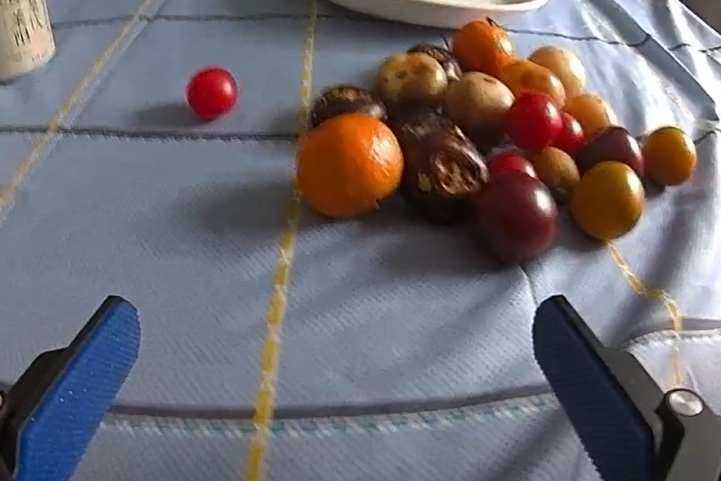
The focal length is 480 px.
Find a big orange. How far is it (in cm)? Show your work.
Position in the image: (348, 164)
Opposite edges: (297, 166), (402, 166)
Size in the image = 402 − 297 = 105 px
Actual size ≈ 4.5 cm
Distance from the camera = focal length × actual size / size in the image = 480 × 4.5 / 105 = 20.6 cm
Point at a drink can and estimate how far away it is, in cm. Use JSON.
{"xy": [9, 18], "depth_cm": 27.9}
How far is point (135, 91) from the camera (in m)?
0.299
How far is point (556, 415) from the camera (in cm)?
12.7
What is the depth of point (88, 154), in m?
0.248
